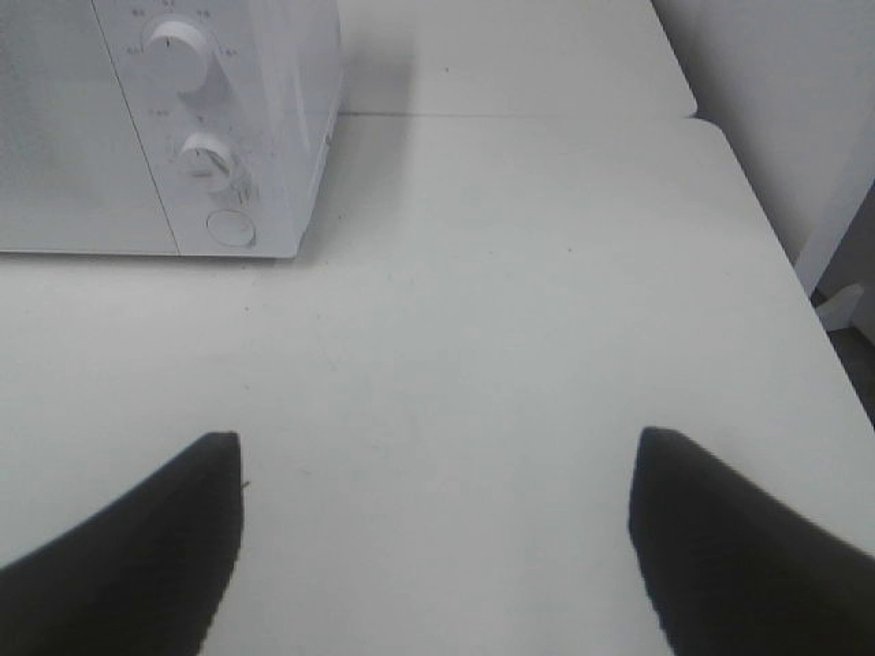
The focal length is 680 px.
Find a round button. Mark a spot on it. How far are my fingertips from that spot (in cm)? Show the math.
Where the fingertips would meet: at (438, 479), depth ≈ 12.0 cm
Round button: at (229, 226), depth ≈ 51.9 cm
Forward = object depth − fingertip depth = 51.9 − 12.0 = 39.9 cm
Right of the fingertips ≈ -15.8 cm
Down from the fingertips ≈ -8.9 cm
Distance = √(forward² + right² + down²) = √(39.9² + (-15.8)² + (-8.9)²) = 43.8 cm
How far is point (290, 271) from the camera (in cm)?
55.8
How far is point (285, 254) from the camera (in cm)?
54.1
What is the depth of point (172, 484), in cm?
9.5
